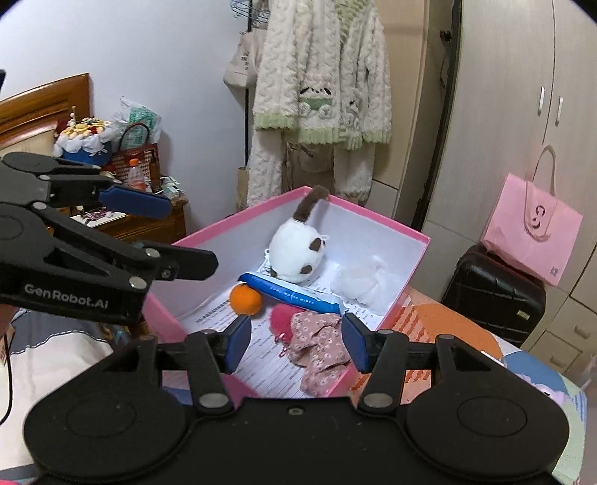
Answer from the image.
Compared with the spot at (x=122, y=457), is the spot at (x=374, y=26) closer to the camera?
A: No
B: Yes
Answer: A
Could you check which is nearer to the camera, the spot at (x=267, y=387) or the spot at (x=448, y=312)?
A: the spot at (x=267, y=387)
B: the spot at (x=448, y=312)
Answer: A
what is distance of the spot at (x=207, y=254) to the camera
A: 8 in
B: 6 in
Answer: B
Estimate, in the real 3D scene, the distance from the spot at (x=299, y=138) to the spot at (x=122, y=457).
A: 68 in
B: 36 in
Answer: B
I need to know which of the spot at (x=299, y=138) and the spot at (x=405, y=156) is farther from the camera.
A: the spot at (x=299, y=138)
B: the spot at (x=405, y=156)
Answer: B
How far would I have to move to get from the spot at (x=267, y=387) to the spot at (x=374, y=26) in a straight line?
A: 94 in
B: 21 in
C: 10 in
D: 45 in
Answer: D
